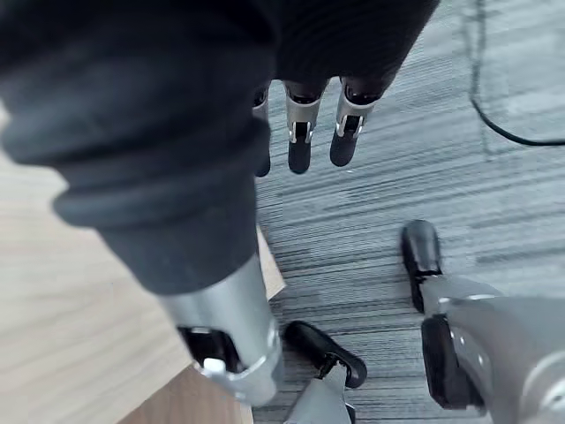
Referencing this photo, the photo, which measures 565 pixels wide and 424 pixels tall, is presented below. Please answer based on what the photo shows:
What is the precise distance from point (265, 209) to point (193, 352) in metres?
0.53

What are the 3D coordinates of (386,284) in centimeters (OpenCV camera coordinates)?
(23.5, 13.1, 56.3)

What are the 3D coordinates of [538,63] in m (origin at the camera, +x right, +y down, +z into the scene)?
(0.491, -0.297, 0.482)

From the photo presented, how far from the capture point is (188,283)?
8.0 centimetres

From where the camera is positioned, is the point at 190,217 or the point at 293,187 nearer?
the point at 190,217

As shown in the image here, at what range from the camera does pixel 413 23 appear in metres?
0.07

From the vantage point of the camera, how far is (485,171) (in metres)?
0.51

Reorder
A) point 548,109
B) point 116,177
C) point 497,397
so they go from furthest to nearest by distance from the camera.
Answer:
1. point 548,109
2. point 497,397
3. point 116,177

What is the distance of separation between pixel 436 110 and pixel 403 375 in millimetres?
544

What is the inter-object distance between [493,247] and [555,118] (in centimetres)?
25.8

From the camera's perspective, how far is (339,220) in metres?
0.59

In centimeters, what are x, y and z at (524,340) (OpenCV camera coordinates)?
(19.4, 9.1, 20.4)

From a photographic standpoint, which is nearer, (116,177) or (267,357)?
(116,177)

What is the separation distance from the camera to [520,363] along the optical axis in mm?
194

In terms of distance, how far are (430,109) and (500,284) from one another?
14.39 inches

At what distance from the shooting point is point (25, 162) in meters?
0.06

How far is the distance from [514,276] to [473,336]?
1.165ft

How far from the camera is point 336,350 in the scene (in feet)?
1.85

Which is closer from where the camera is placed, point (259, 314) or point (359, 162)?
point (259, 314)

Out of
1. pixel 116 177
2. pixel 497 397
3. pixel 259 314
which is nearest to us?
pixel 116 177

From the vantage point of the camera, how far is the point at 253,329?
0.12 metres

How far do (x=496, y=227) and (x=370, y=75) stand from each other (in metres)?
0.56

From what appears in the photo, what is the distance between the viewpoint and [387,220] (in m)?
0.56
